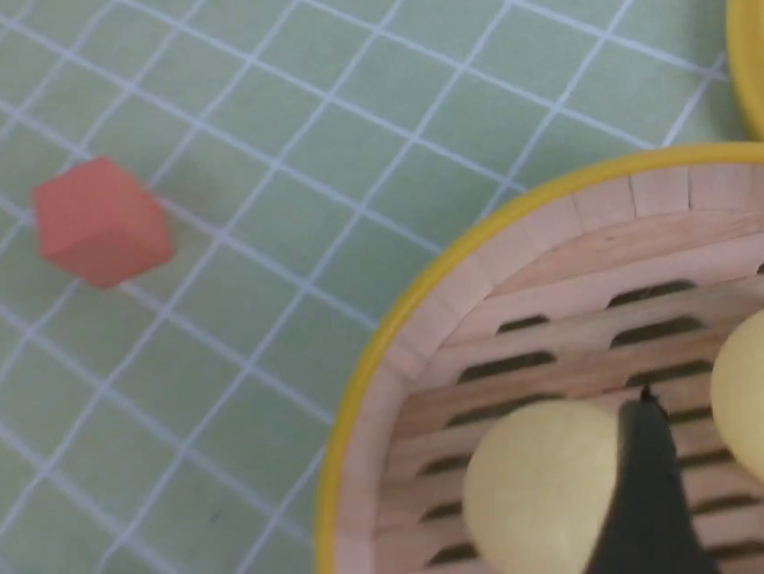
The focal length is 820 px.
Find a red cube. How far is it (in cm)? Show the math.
Position in the image: (99, 222)
Edge pixels: (72, 167), (124, 281)
Apparent size = √((124 - 72)² + (281 - 167)²) = 125 px
Physical size ≈ 5.1 cm
Distance = focal length × physical size / apparent size = 820 × 5.1 / 125 = 33.5 cm
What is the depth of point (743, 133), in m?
0.310
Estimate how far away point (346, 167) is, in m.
0.351
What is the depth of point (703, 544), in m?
0.232
